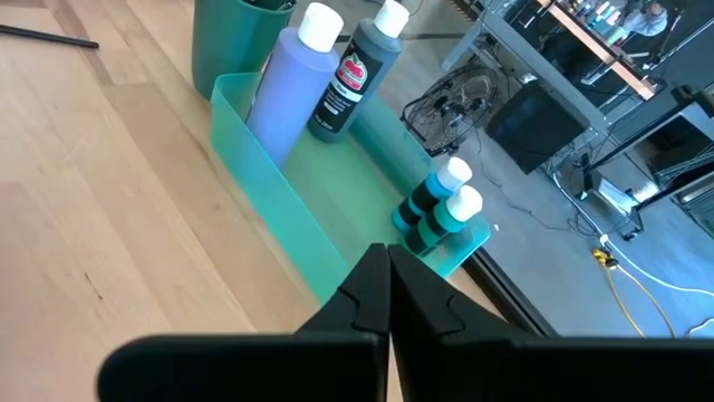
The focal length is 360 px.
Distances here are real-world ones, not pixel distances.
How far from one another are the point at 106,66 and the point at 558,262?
7.727 ft

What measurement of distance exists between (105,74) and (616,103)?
3064 mm

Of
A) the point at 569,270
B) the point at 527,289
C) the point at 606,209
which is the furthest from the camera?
the point at 606,209

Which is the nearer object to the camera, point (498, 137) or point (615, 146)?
point (498, 137)

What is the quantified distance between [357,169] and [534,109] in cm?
246.5

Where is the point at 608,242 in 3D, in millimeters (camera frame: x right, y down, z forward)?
(1832, 319, 2593)

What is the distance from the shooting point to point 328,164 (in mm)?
415

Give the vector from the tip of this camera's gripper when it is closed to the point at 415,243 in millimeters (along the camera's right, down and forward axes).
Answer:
(52, 28, 265)

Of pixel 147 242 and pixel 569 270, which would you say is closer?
pixel 147 242

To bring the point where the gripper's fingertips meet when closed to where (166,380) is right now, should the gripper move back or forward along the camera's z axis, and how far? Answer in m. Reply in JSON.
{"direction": "back", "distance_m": 0.075}

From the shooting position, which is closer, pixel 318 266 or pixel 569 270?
pixel 318 266

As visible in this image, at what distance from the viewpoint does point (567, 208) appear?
261.2 centimetres

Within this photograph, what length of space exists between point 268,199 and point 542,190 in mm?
2688

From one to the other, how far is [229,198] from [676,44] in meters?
3.418

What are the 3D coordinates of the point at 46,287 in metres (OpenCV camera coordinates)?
(-0.193, 0.055, 0.224)

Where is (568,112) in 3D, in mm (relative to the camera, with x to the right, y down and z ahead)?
(1414, -573, 2381)

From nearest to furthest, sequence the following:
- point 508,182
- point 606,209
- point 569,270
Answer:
point 569,270
point 508,182
point 606,209

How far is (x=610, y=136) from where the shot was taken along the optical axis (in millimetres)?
2954

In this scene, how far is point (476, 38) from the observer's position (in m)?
2.927

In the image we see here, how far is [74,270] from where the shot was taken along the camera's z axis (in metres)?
0.236

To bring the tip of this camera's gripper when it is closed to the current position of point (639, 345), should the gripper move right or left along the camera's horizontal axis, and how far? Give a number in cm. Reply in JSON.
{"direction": "right", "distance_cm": 1.7}

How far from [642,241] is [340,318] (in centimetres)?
370.8

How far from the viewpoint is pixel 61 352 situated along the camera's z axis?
210 millimetres

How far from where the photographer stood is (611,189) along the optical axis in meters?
2.846

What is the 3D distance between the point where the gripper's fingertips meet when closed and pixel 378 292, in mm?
36

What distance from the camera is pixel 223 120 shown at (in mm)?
312

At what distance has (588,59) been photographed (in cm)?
266.3
